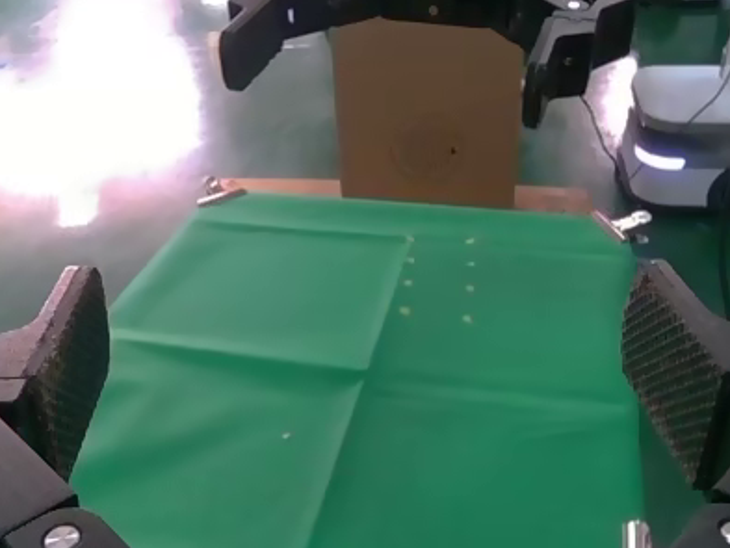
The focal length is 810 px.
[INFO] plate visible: no
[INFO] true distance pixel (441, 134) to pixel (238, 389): 3.7 feet
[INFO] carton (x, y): (428, 134)
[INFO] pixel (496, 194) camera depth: 6.3 feet
